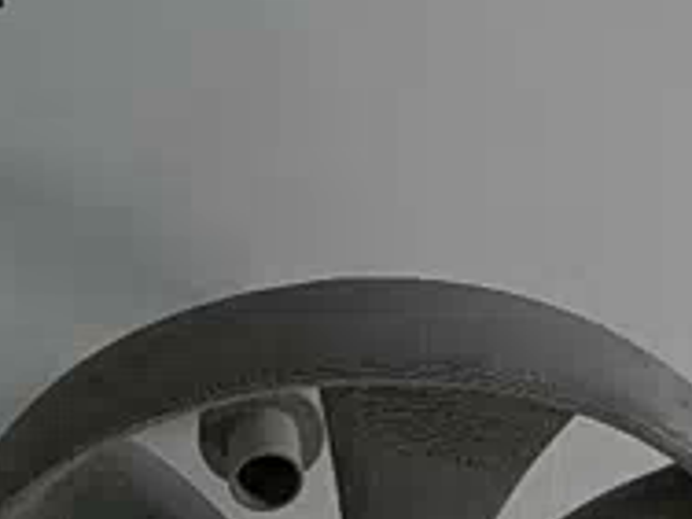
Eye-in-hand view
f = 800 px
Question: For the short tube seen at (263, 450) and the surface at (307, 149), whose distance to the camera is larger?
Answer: surface at (307, 149)

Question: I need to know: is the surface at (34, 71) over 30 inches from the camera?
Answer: no

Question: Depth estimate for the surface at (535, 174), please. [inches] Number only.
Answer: 18.7

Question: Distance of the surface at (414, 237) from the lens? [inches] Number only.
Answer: 18.8

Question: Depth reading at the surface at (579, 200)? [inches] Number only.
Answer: 19.0

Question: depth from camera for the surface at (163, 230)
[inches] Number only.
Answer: 17.9

